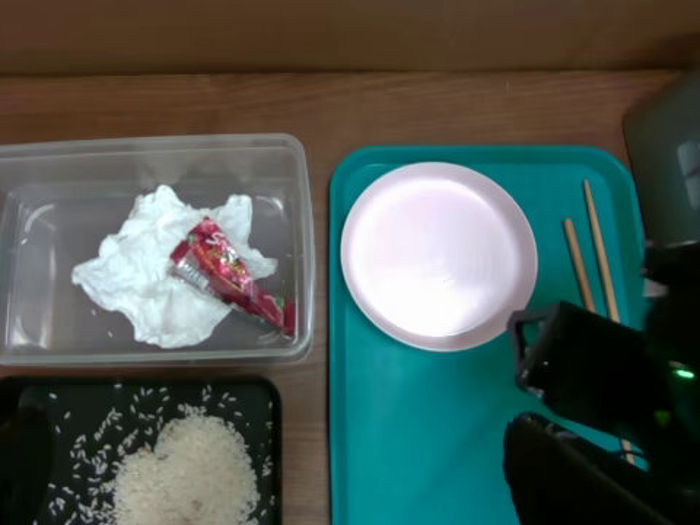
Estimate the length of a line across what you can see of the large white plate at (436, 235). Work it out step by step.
True size ≈ 18.7 cm
Opposite edges: (372, 321), (503, 190)
Size in the image = √((503 - 372)² + (321 - 190)²) = 185 px
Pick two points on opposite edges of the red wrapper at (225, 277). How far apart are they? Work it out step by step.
True size ≈ 11.4 cm
Opposite edges: (187, 239), (273, 326)
Size in the image = √((273 - 187)² + (326 - 239)²) = 122 px
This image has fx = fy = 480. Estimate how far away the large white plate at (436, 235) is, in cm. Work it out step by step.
Depth = focal length · true size / size in the image = 480 · 18.7 / 185 = 48.5 cm
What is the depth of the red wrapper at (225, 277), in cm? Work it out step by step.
Depth = focal length · true size / size in the image = 480 · 11.4 / 122 = 44.9 cm
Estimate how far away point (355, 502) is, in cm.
42.7
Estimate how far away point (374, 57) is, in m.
0.51
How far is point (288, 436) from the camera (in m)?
0.44
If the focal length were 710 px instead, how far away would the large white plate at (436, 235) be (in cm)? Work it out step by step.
Depth = focal length · true size / size in the image = 710 · 18.7 / 185 = 71.8 cm
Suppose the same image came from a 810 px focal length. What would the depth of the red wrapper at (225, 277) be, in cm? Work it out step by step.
Depth = focal length · true size / size in the image = 810 · 11.4 / 122 = 75.7 cm
